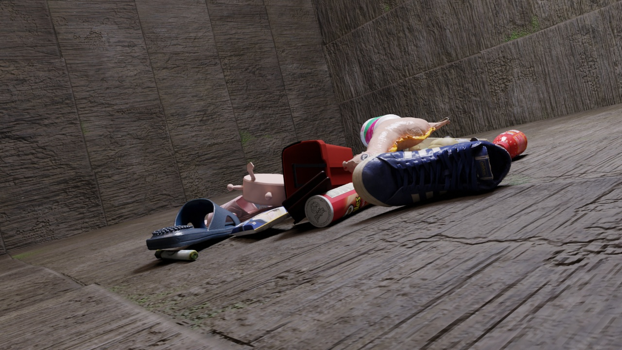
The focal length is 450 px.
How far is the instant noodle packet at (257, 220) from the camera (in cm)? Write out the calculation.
Edges: (232, 235), (286, 210)
Physical size across the view ≈ 10.7 cm
Size in pixels = √((286 − 232)² + (235 − 210)²) = 60 px
Distance = focal length × physical size / size in pixels = 450 × 10.7 / 60 = 80.2 cm
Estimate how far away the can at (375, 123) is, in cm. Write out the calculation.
Edges: (363, 144), (397, 115)
Physical size across the view ≈ 11.5 cm
Size in pixels = √((397 − 363)² + (144 − 115)²) = 45 px
Distance = focal length × physical size / size in pixels = 450 × 11.5 / 45 = 115.0 cm
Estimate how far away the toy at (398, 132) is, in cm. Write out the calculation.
Edges: (342, 163), (447, 118)
Physical size across the view ≈ 23.3 cm
Size in pixels = √((447 − 342)² + (163 − 118)²) = 114 px
Distance = focal length × physical size / size in pixels = 450 × 23.3 / 114 = 92.0 cm
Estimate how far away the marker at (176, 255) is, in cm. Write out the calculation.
Edges: (154, 254), (198, 255)
Physical size across the view ≈ 7.4 cm
Size in pixels = √((198 − 154)² + (255 − 254)²) = 44 px
Distance = focal length × physical size / size in pixels = 450 × 7.4 / 44 = 75.7 cm
